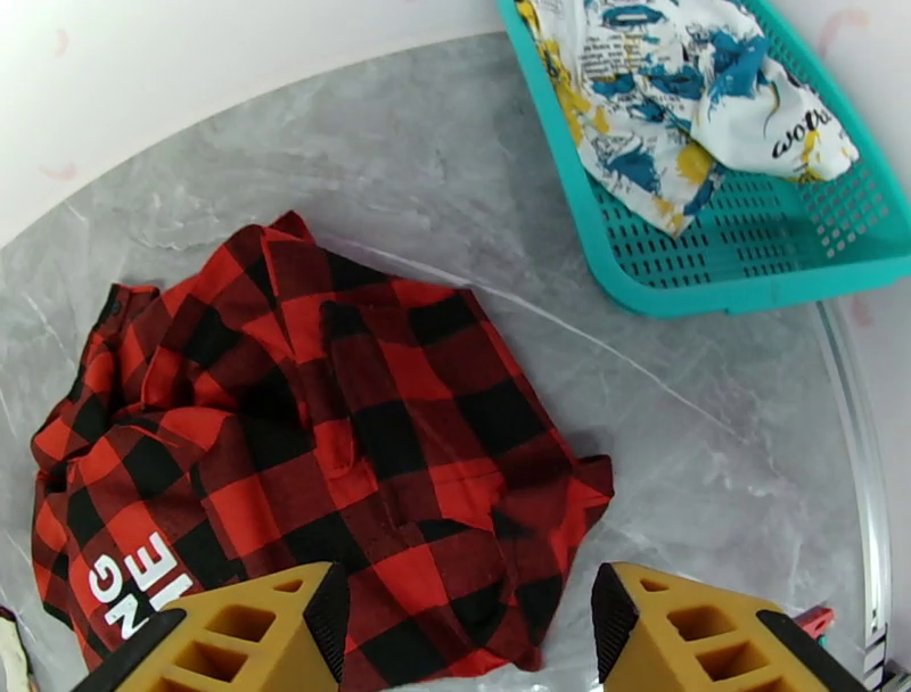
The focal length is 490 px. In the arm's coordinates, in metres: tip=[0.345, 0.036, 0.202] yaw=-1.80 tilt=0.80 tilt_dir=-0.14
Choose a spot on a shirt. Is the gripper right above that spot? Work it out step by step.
Shirt: at (341, 454)
Spot straight below the gripper: (501, 536)
Error right in the picture ~ -0.087 m
Error up in the picture ~ 0.043 m
Picture right, in the arm's axes = (cos(yaw), sin(yaw)) = (cos(-1.80), sin(-1.80)) = (-0.227, -0.974)
Picture up, in the arm's axes = (-sin(yaw), cos(yaw)) = (0.974, -0.227)
Move = error right * picture right + error up * picture up = -0.087 * (-0.227, -0.974) + 0.043 * (0.974, -0.227) = (0.062, 0.075) m
New position = tip + move = (0.345, 0.036) + (0.062, 0.075) = (0.407, 0.111) m
Distance to move = sqrt(0.062**2 + 0.075**2) = 0.097 m
Lined up (within 0.02 m)? 0.097 >= 0.02, so no
